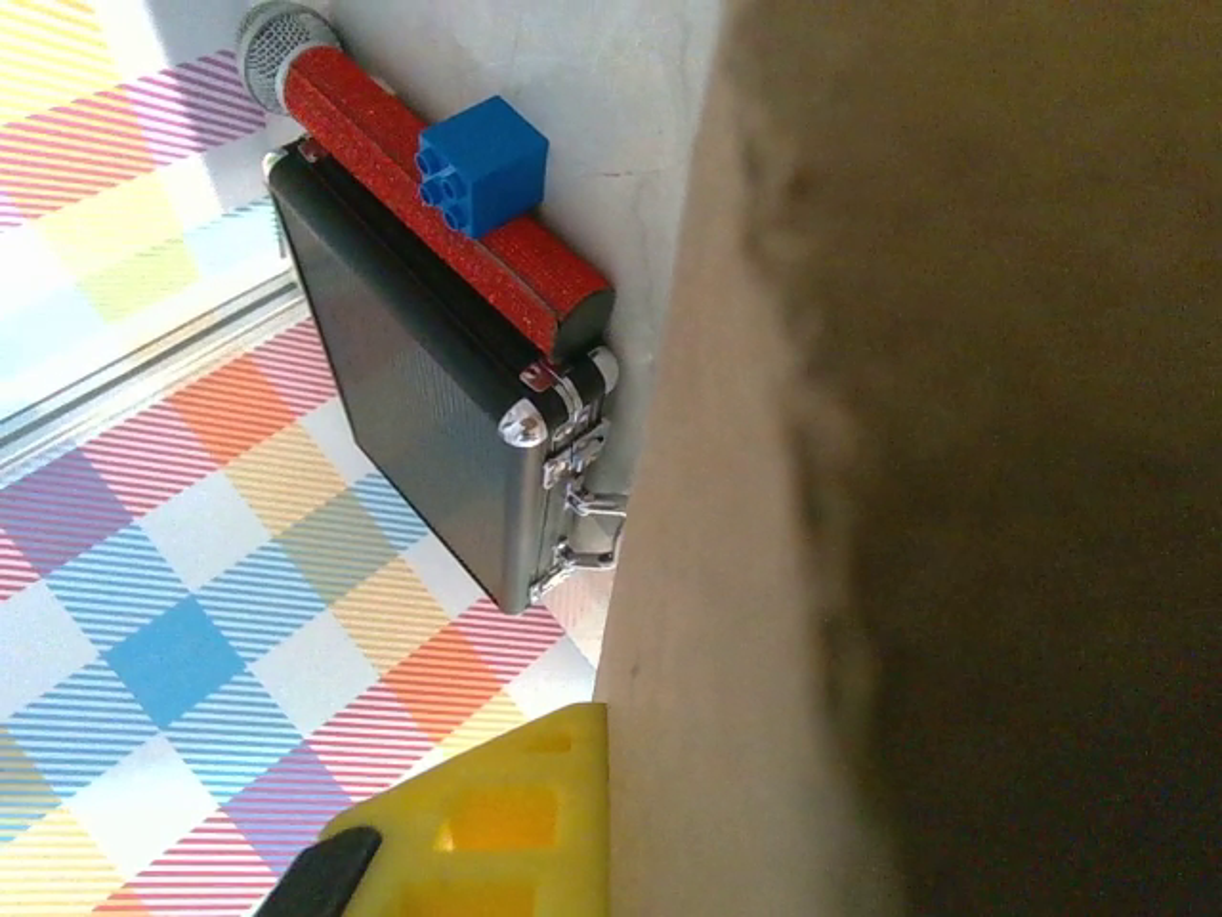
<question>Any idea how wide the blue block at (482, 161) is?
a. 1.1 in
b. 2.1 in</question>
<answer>b. 2.1 in</answer>
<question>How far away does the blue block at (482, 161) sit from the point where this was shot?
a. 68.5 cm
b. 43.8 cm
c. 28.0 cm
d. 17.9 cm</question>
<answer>c. 28.0 cm</answer>
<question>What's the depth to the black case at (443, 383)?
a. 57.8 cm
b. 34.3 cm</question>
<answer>b. 34.3 cm</answer>
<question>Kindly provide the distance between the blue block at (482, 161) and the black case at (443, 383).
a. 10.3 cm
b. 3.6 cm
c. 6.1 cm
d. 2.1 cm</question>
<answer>a. 10.3 cm</answer>
